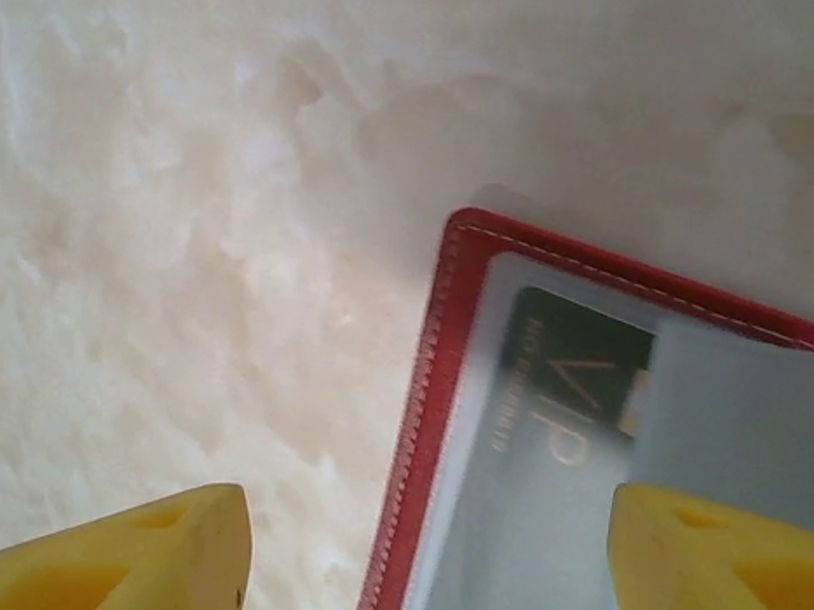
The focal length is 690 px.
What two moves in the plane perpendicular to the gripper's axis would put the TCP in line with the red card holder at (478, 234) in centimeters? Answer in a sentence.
The horizontal and vertical correction to target the red card holder is 0.9 centimetres to the right and 2.3 centimetres up.

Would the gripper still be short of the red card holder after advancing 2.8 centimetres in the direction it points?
Yes.

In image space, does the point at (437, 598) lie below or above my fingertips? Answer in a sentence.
In the photo, the point at (437, 598) is below the fingertips.

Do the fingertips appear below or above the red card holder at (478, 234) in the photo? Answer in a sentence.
In the photo, the fingertips are below the red card holder at (478, 234).

